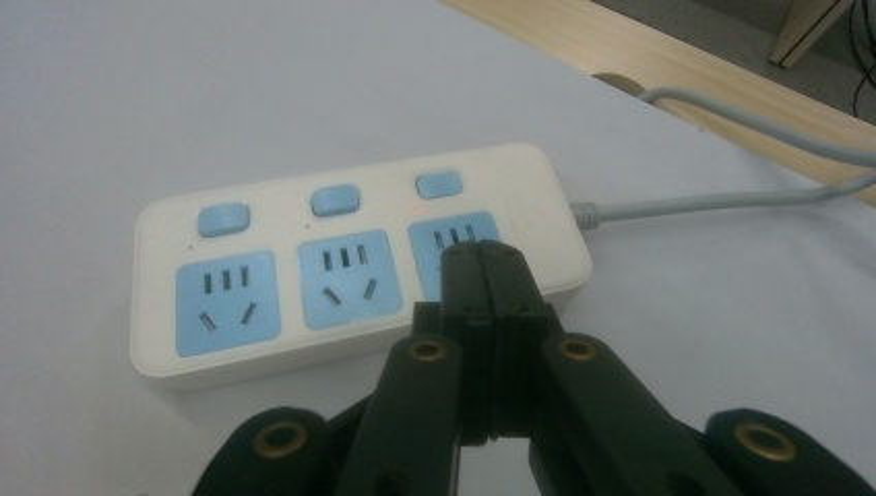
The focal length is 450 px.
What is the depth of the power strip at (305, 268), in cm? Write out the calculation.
True span ~ 16.6 cm
Edge pixels: (133, 303), (571, 215)
Apparent span = sqrt((571 - 133)**2 + (303 - 215)**2) = 447 px
Depth = focal length * true span / apparent span = 450 * 16.6 / 447 = 16.7 cm
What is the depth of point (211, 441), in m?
0.16
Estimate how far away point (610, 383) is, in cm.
6.4
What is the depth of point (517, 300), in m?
0.09
